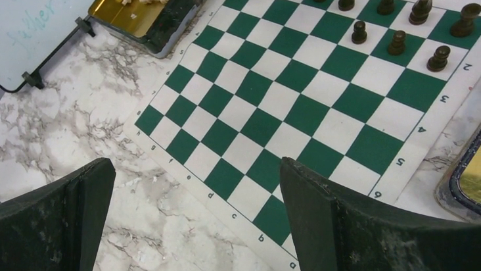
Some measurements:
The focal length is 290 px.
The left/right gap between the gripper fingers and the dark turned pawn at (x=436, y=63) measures 9 in to the right.
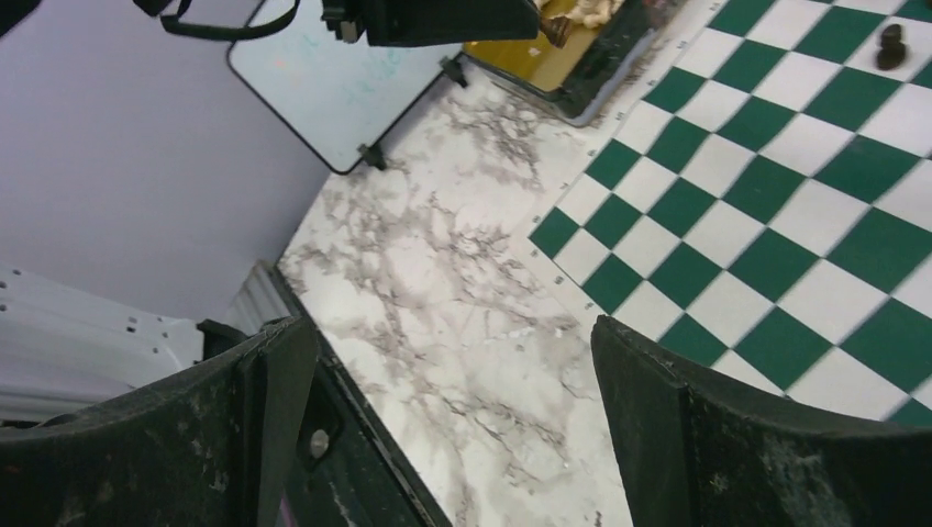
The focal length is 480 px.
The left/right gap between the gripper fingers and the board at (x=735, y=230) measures 7 in to the right.
